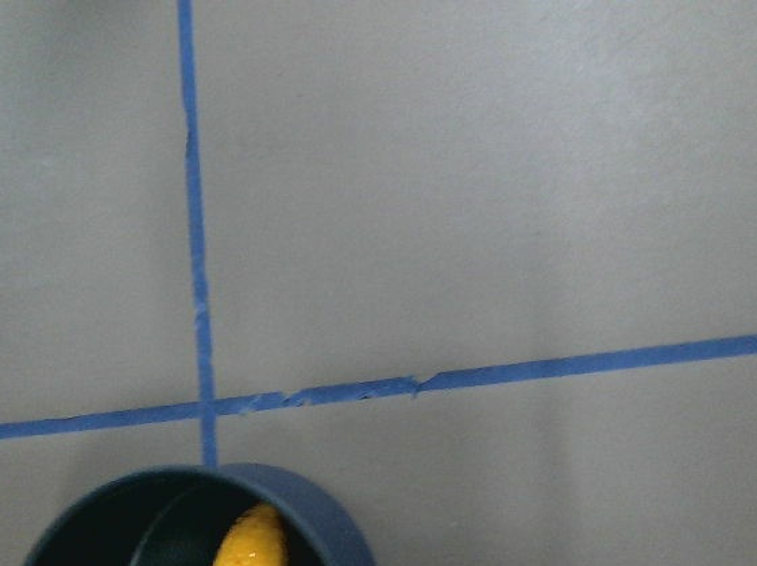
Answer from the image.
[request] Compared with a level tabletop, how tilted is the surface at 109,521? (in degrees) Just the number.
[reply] 81
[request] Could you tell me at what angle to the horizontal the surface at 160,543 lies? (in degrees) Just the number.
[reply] 6
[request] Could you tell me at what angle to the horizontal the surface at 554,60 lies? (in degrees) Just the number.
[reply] 0
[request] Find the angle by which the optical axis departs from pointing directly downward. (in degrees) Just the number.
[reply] 16
